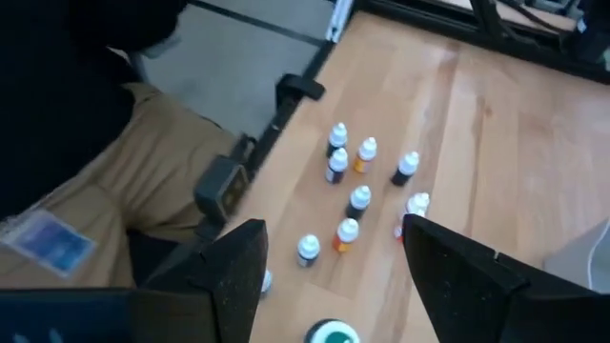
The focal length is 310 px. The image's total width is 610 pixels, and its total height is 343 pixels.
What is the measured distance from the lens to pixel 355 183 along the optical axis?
340mm

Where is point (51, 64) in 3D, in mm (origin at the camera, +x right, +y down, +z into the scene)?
(-378, -162, 455)

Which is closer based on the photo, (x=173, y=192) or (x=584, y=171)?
(x=584, y=171)

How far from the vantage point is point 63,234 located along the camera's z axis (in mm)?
484

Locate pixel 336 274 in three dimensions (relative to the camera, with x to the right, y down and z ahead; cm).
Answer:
(2.8, 9.3, 28.4)

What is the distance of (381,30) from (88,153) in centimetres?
53.8

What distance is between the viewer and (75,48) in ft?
1.67

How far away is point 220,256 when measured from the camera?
0.238 ft

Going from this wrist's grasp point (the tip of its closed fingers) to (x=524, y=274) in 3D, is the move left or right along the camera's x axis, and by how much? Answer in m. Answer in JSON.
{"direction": "right", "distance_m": 0.035}

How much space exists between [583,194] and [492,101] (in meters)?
0.16

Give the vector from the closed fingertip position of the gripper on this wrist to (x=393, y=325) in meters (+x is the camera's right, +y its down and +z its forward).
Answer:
(0.064, 0.112, 0.155)

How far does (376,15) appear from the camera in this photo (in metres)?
0.53

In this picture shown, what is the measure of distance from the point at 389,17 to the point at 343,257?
0.43 m

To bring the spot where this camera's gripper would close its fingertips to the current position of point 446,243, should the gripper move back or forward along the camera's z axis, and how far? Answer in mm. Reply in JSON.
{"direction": "back", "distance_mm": 28}

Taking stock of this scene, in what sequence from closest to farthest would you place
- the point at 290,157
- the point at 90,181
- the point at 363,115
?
1. the point at 290,157
2. the point at 363,115
3. the point at 90,181

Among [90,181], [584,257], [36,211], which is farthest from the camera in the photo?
[90,181]

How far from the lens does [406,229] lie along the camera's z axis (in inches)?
4.10

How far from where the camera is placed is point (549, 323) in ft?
0.17

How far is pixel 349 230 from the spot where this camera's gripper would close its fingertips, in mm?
162

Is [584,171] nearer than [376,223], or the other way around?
[376,223]

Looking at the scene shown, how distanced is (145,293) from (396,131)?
1.247 feet

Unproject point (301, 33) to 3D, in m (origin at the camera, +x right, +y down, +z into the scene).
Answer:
(-0.030, -0.833, 1.844)

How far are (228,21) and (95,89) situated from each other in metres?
1.54

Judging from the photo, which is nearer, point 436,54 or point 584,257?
point 584,257

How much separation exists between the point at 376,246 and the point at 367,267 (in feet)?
0.08

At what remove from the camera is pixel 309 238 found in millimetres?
252

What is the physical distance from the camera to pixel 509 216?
0.33 metres
